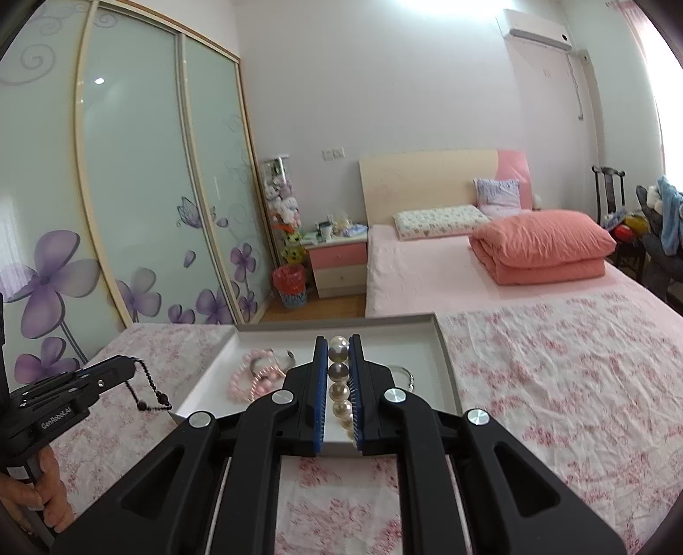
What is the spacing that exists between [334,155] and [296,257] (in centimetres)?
92.2

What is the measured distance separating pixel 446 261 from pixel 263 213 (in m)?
1.631

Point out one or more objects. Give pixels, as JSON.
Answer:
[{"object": "cream-white pearl bracelet", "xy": [339, 382]}]

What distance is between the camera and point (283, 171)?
200.8cm

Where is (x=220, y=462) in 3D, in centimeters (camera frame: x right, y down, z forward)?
(-3.6, 5.5, 6.0)

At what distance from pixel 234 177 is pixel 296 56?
1.250 m

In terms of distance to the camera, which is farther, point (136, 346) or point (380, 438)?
point (136, 346)

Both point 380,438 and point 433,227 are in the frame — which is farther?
point 433,227

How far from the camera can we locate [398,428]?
0.069 metres

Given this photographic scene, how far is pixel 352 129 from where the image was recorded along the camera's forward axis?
1.985m

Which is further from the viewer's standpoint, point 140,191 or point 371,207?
point 371,207

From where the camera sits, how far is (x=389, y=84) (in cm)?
178.9

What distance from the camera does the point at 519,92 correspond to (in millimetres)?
1591

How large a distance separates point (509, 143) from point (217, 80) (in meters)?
2.481

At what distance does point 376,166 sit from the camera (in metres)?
2.033

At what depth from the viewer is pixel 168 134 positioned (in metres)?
1.137

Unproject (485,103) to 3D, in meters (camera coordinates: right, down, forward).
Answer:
(1.244, -1.487, 1.714)

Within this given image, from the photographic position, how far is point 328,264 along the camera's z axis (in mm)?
2082
